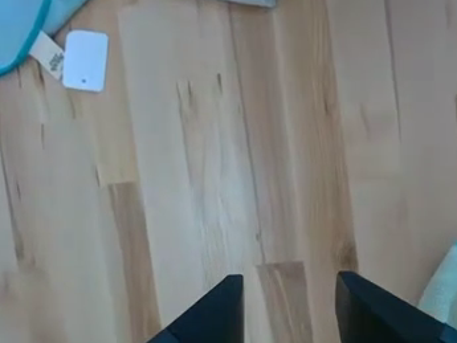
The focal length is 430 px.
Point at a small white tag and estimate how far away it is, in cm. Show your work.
Pixel: (86, 49)
Edges: (82, 88), (88, 31)
Size in the image = sqrt((88 - 82)^2 + (88 - 31)^2) = 57 px
True size: about 5.0 cm
Depth = focal length * true size / size in the image = 430 * 5.0 / 57 = 37.7 cm
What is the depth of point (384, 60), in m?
0.334
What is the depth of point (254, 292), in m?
0.363
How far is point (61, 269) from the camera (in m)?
0.390
